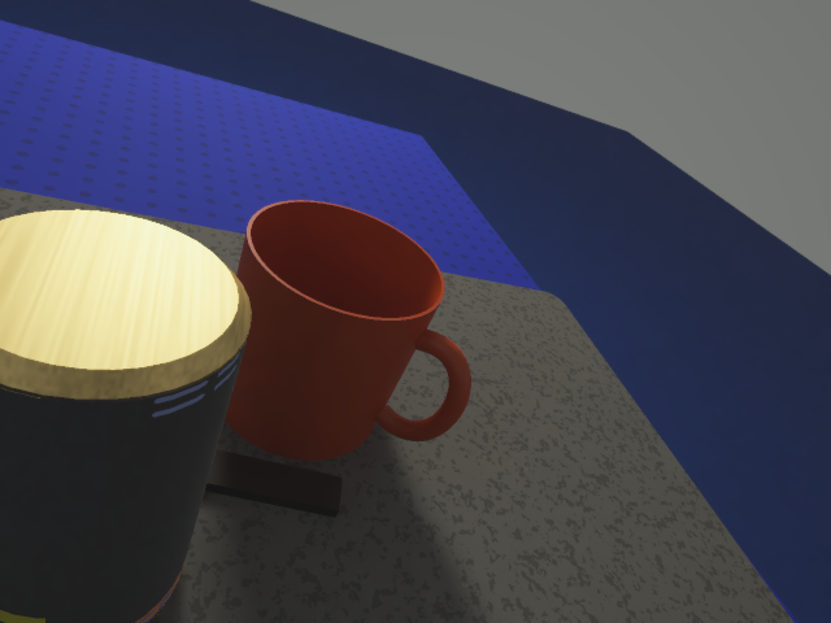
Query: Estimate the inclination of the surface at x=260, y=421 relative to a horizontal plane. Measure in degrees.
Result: 89
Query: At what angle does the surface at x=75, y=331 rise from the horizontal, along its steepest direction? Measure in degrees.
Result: 0
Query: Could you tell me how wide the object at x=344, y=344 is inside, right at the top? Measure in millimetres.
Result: 86
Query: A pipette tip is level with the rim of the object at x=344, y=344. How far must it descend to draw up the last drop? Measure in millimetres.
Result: 79
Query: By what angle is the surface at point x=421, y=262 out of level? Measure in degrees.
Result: 88
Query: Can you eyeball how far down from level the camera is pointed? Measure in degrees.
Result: 32
